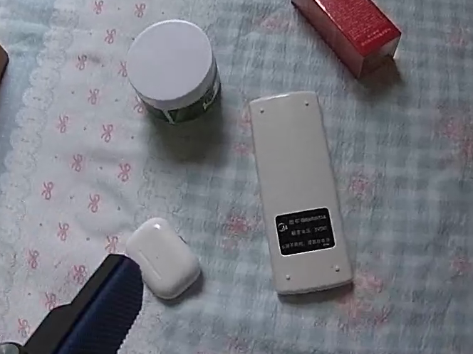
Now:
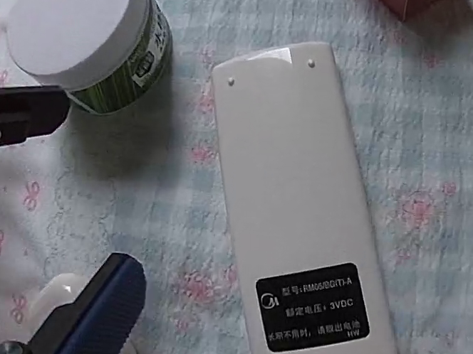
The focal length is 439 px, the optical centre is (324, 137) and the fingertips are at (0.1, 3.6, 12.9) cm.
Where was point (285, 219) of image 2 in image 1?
[291, 185]
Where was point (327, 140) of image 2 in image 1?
[314, 145]
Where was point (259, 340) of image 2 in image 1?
[276, 250]
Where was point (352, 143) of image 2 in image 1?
[327, 148]
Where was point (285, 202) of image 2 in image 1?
[291, 177]
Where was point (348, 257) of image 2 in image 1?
[324, 205]
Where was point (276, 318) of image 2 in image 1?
[286, 236]
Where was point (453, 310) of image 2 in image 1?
[379, 239]
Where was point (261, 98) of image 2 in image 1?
[279, 121]
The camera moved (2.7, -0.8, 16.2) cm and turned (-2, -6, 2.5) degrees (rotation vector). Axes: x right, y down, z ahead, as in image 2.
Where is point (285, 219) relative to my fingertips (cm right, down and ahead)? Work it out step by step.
Match in image 1: (291, 185)
Lens distortion: small
With the camera's turn undone = (291, 185) rotated by (2, 6, -2.5) degrees = (339, 170)
Parallax in x = 339 - 285 = 54 px
Pixels from centre = 339 - 324 = 15 px
Depth = (focal length * move right - pixels from centre * move ahead) / parallax = (439 * 2.7 - 15 * 16.2) / 54 = (1185.3 - 243) / 54 = 942.3 / 54 = 17.4 cm
Right of the camera = (x - centre x) * depth / focal length = (285 - 324) * 17.4 / 439 = -1.5 cm
Down from the camera = (y - centre y) * depth / focal length = (219 - 137) * 17.4 / 439 = 3.3 cm
Offset = (right, down, depth) - fingertips = (-1.5, 3.3, 17.4) - (0.1, 3.6, 12.9) = (-1.6, -0.3, 4.5) cm
If I closed now, would that point be between the fingertips? no
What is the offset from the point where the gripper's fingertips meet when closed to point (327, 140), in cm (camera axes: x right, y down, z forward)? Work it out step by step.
Match in image 1: (314, 145)
Lens distortion: small
With the camera's turn undone = (314, 145) rotated by (2, 6, -2.5) degrees = (360, 129)
Parallax in x = 360 - 327 = 33 px
Pixels from centre = 360 - 324 = 36 px
Depth = (focal length * move right - pixels from centre * move ahead) / parallax = (439 * 2.7 - 36 * 16.2) / 33 = (1185.3 - 583.2) / 33 = 602.1 / 33 = 18.2 cm
Right of the camera = (x - centre x) * depth / focal length = (327 - 324) * 18.2 / 439 = 0.1 cm
Down from the camera = (y - centre y) * depth / focal length = (140 - 137) * 18.2 / 439 = 0.1 cm
Offset = (right, down, depth) - fingertips = (0.1, 0.1, 18.2) - (0.1, 3.6, 12.9) = (0.0, -3.5, 5.3) cm
If I closed now, would that point be between the fingertips? no
